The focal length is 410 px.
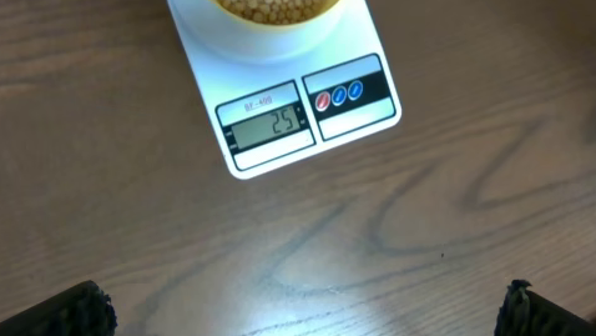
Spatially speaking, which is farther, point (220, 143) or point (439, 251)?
point (439, 251)

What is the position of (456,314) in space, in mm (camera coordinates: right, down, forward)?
(141, 130, 354)

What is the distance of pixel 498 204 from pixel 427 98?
0.116 metres

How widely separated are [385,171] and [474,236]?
3.96 inches

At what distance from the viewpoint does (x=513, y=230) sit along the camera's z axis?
0.363 meters

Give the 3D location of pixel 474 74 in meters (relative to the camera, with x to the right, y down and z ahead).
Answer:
(0.162, -0.086, 0.366)

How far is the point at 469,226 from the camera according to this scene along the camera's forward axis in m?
0.359

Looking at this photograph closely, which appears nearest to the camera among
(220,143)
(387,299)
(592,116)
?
(220,143)

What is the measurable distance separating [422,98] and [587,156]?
0.172 meters

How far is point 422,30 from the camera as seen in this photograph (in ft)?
1.190

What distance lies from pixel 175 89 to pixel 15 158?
0.136 metres

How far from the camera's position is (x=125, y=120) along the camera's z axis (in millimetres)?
335

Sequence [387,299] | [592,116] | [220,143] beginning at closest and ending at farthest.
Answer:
[220,143]
[387,299]
[592,116]

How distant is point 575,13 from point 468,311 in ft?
0.985

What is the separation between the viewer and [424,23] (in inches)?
14.30

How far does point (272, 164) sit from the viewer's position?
330mm

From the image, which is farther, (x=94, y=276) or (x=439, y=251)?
(x=439, y=251)

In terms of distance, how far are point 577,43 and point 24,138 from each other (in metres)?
0.498

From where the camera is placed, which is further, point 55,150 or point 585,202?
point 585,202

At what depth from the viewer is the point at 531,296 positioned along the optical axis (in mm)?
85

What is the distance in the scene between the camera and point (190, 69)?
342mm

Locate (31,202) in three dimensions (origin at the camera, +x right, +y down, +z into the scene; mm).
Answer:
(-212, 28, 326)

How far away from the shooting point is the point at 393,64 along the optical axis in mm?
359
